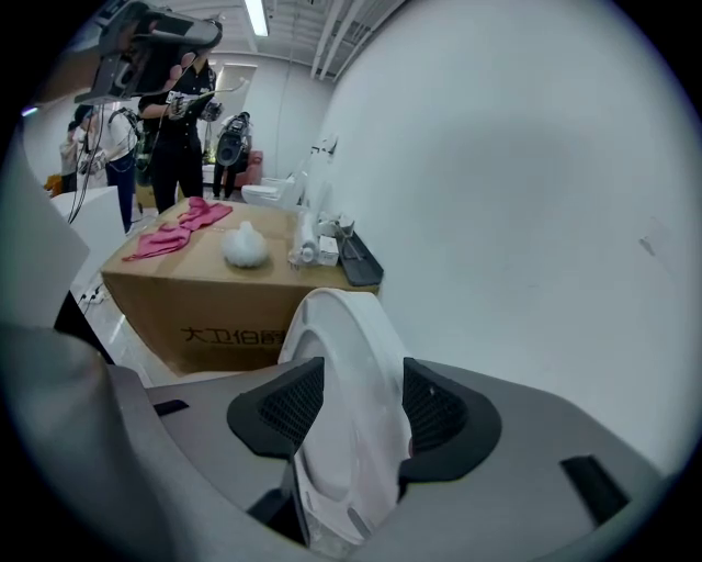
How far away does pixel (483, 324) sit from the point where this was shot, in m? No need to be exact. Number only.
0.22
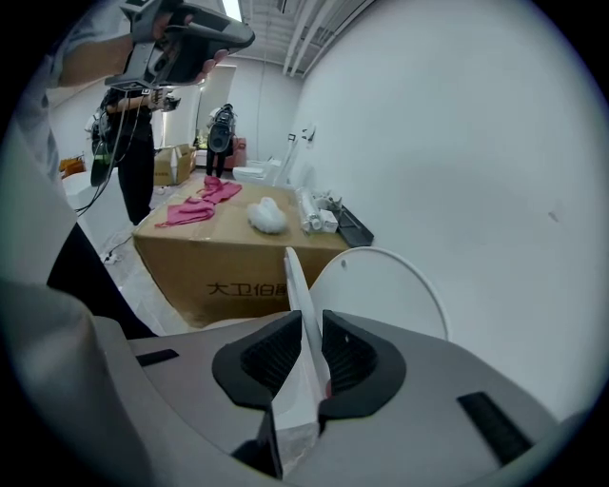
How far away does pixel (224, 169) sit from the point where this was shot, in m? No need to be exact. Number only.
2.60
